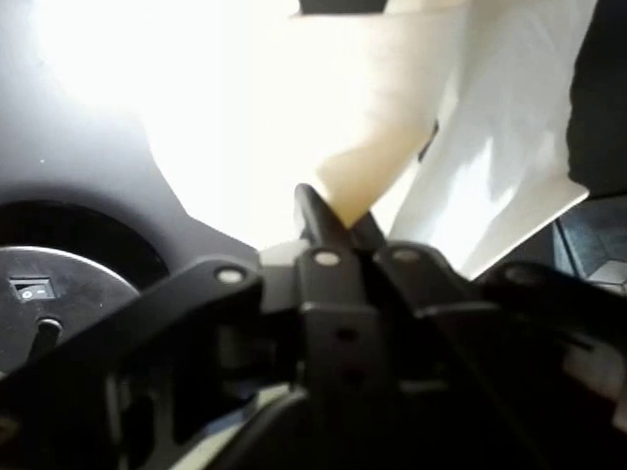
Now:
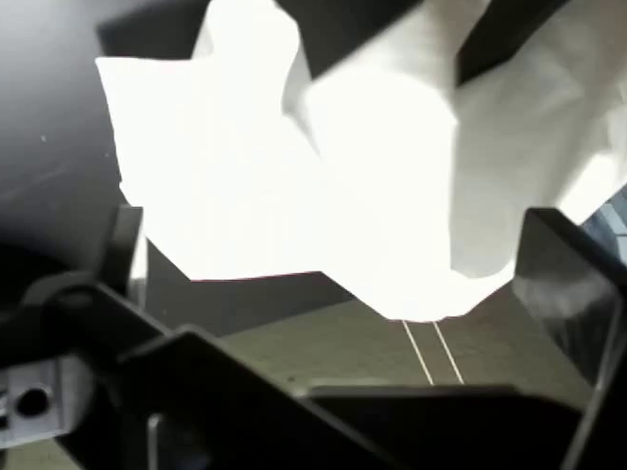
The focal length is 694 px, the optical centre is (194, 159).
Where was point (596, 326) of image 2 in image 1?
on the gripper
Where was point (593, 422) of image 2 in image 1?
on the gripper
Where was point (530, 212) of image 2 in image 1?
moved
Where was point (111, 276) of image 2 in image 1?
on the gripper
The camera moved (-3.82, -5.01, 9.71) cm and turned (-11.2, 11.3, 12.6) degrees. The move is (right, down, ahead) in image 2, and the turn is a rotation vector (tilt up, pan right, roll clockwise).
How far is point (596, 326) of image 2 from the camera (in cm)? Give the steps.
In image 1: it moves with the camera, so can't triangulate
Estimated depth ≈ 13.0 cm
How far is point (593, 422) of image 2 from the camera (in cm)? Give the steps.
In image 1: it moves with the camera, so can't triangulate
Estimated depth ≈ 7.9 cm
